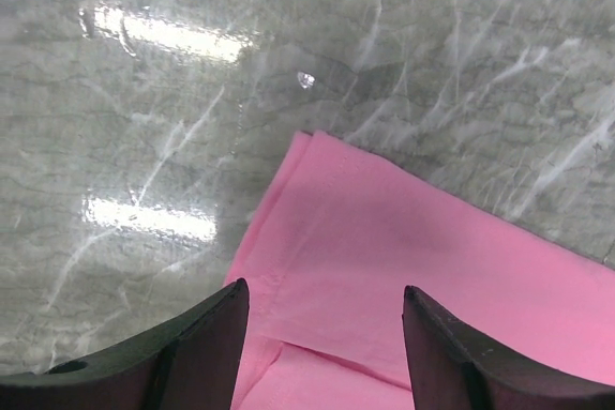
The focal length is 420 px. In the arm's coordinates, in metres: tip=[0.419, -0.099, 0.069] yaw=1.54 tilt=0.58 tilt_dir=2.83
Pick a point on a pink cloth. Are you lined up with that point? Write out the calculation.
Pink cloth: at (346, 229)
Going straight down, the gripper lands at: (309, 244)
Gap right in the picture ≈ 0.018 m
Gap up in the picture ≈ 0.007 m
Picture right, in the arm's axes = (cos(yaw), sin(yaw)) = (cos(1.54), sin(1.54)) = (0.031, 1.000)
Picture up, in the arm's axes = (-sin(yaw), cos(yaw)) = (-1.000, 0.031)
Move = gap right × picture right + gap up × picture up = 0.018 × (0.031, 1.000) + 0.007 × (-1.000, 0.031) = (-0.006, 0.018) m
Goal = tip + move = (0.419, -0.099) + (-0.006, 0.018) = (0.413, -0.081) m
Length of the move = √((-0.006)² + 0.018²) = 0.019 m
Lined up (within 0.02 m)? 0.019 < 0.02, so yes
